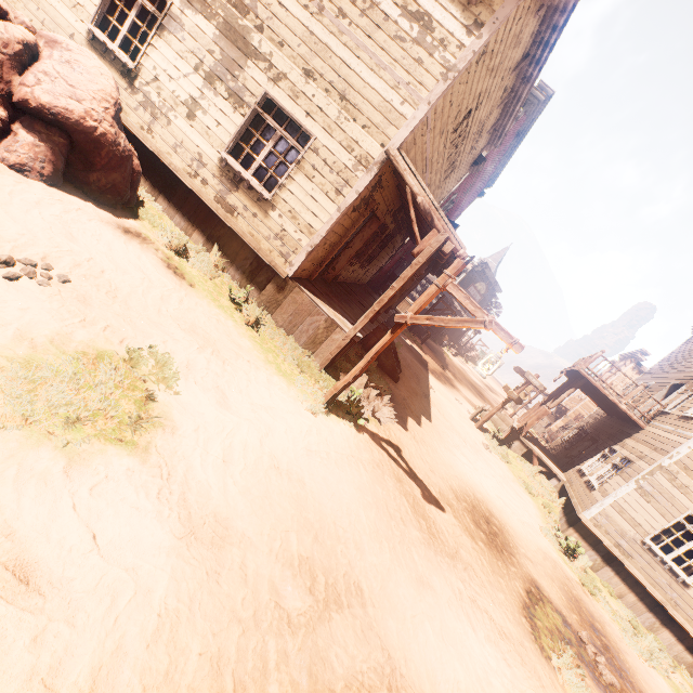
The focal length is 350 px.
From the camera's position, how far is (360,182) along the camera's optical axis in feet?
21.8

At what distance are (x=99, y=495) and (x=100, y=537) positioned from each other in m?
0.31

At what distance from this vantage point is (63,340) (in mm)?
3387

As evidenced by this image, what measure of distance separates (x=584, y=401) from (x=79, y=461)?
136 feet

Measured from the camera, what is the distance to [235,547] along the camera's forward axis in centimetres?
303

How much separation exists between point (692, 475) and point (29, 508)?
48.4 ft

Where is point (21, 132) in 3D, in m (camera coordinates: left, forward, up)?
(4.69, 4.99, 3.08)

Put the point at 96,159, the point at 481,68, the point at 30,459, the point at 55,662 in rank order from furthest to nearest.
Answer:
the point at 481,68
the point at 96,159
the point at 30,459
the point at 55,662

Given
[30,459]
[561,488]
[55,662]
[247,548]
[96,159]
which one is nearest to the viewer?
[55,662]

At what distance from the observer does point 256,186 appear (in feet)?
23.0

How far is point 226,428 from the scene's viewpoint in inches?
161

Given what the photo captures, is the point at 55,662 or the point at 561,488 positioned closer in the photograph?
the point at 55,662

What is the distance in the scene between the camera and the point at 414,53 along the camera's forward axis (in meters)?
6.13

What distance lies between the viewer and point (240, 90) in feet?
22.6

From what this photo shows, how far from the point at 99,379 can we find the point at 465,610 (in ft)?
17.4

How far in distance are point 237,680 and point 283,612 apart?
61 centimetres

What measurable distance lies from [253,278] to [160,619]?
20.6 feet

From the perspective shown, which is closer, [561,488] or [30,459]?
[30,459]

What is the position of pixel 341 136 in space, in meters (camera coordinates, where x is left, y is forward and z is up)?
(0.09, 6.61, 4.00)

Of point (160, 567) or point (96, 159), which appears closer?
point (160, 567)

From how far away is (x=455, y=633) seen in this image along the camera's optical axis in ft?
13.8

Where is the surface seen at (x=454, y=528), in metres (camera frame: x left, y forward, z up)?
(-1.98, 6.36, -3.35)

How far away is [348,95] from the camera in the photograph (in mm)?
6465
